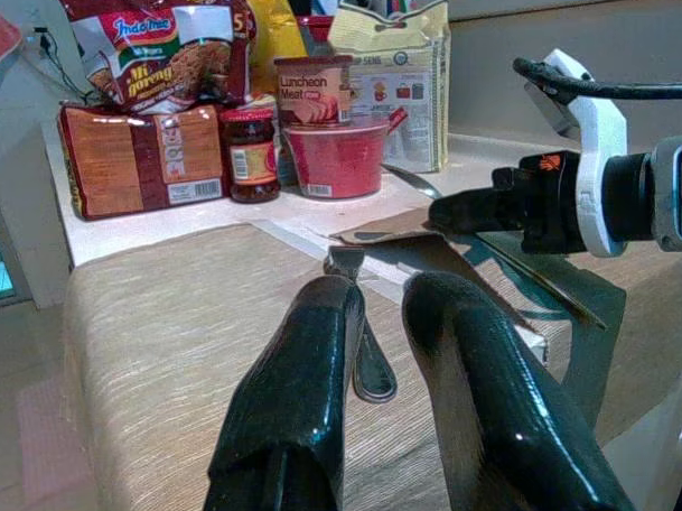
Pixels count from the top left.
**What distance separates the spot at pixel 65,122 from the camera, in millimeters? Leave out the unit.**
462

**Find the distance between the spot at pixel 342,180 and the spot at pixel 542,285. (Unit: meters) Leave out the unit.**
0.283

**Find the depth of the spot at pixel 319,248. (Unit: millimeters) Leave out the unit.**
397

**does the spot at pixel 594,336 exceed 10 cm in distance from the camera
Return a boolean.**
true

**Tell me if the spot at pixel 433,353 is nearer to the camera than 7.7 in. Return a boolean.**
true

